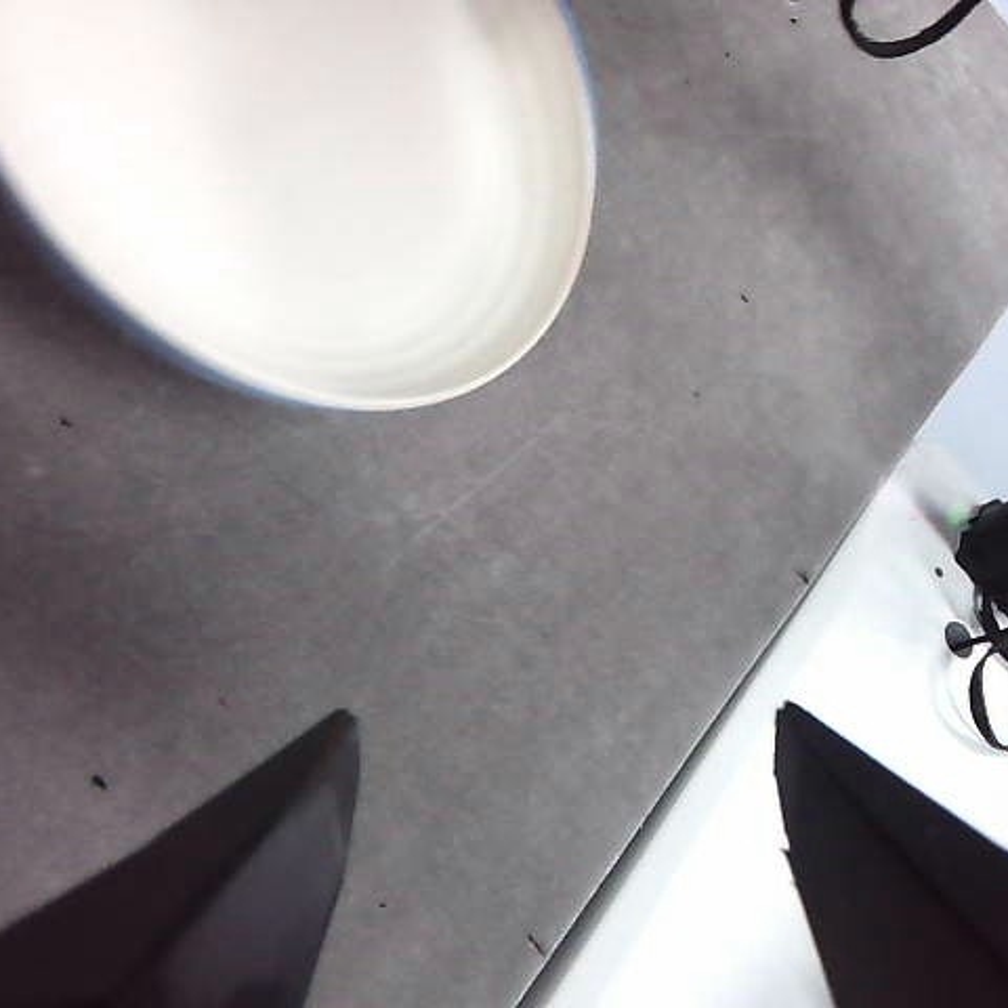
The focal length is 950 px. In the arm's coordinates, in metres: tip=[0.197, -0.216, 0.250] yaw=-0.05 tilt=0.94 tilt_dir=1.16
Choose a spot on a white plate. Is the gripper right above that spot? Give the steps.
White plate: at (328, 194)
Where the gripper would land: (269, 910)
Gap right in the picture ≈ -0.024 m, after correcting for the viewing angle (in raw pixels, the point is right of the landing spot)
Gap up in the picture ≈ 0.234 m
Picture right, in the arm's axes = (cos(yaw), sin(yaw)) = (cos(-0.05), sin(-0.05)) = (0.999, -0.050)
Picture up, in the arm's axes = (-sin(yaw), cos(yaw)) = (0.050, 0.999)
Move = gap right × picture right + gap up × picture up = -0.024 × (0.999, -0.050) + 0.234 × (0.050, 0.999) = (-0.012, 0.235) m
Target = tip + move = (0.197, -0.216) + (-0.012, 0.235) = (0.185, 0.019) m
Distance to move = √((-0.012)² + 0.235²) = 0.235 m
Lined up (within 0.02 m)? 0.235 ≥ 0.02, so no
